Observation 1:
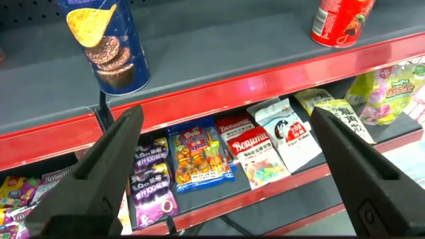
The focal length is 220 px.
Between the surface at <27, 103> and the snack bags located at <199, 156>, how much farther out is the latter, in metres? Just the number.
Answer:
0.373
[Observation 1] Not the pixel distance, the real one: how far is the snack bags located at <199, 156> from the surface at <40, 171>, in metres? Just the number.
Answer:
0.488
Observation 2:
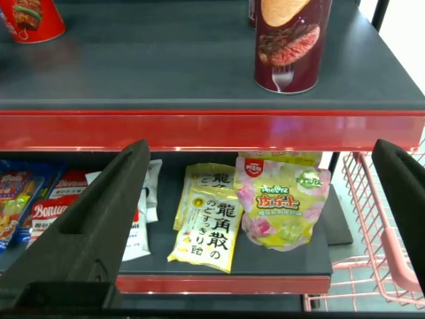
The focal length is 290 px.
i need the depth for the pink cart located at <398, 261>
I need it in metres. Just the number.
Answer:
0.351
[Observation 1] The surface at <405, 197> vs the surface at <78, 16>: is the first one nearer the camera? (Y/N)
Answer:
Y
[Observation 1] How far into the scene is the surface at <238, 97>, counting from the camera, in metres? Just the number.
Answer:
0.290
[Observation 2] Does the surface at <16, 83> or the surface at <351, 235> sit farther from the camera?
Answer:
surface at <351, 235>
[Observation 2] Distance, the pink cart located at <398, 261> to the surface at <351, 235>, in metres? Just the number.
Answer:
0.917
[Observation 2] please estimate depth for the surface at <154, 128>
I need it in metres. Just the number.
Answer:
0.282
